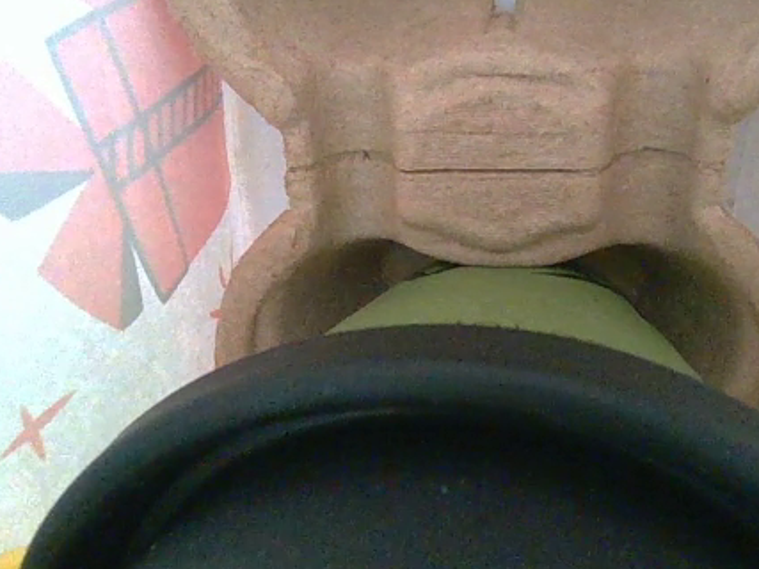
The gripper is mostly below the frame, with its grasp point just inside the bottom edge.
Question: Next target the takeout coffee at (x=479, y=544): what gripper-frame move gets the fingertips there?
(A) right 0.2 cm; down 3.5 cm; back 3.1 cm
(B) right 0.2 cm; up 3.5 cm; back 3.1 cm
Answer: (B)

